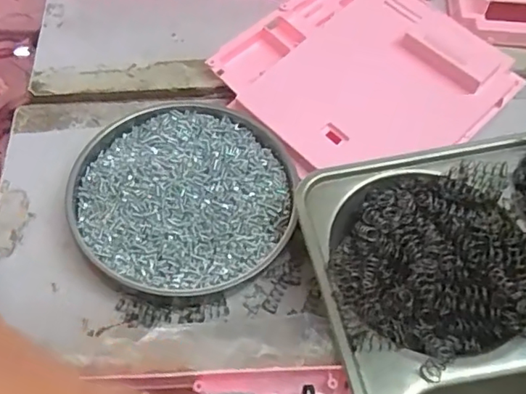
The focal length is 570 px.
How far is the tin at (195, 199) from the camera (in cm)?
34.8
